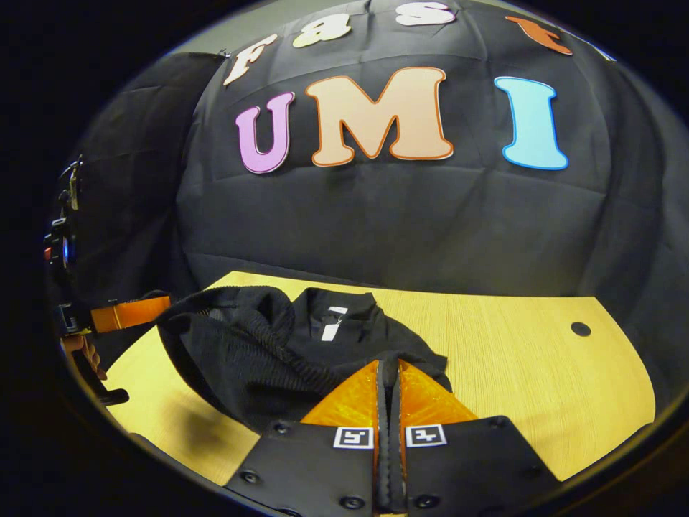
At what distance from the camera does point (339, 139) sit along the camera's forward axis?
492 millimetres

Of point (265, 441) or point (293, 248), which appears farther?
point (293, 248)

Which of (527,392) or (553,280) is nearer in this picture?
(527,392)

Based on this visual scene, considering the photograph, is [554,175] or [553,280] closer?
[554,175]

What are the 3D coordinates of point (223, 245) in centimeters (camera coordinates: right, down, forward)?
(-44.3, -6.2, 78.0)

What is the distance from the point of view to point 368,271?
1.909 feet

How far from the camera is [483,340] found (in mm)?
309

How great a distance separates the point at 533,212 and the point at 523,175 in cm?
9.4

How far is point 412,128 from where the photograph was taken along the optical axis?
0.424 m

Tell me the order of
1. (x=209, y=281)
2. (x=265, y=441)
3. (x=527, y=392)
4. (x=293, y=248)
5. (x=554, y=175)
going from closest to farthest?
(x=265, y=441)
(x=527, y=392)
(x=554, y=175)
(x=293, y=248)
(x=209, y=281)

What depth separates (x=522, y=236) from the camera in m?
0.398

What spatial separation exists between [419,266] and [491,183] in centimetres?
26.9

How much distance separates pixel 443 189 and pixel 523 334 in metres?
0.362

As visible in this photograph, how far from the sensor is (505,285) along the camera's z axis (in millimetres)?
447

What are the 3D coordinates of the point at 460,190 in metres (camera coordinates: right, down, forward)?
(0.233, -0.168, 0.432)

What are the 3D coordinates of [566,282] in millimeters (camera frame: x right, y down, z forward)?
(516, 48, 369)

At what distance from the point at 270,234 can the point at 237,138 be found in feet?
1.325

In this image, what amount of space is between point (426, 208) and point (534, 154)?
0.287m

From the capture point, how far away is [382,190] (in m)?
0.500

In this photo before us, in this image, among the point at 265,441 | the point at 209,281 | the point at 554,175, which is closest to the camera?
the point at 265,441

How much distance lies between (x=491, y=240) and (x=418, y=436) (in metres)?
0.492

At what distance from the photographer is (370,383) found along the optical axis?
107 mm

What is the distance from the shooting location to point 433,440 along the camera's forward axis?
0.050 m
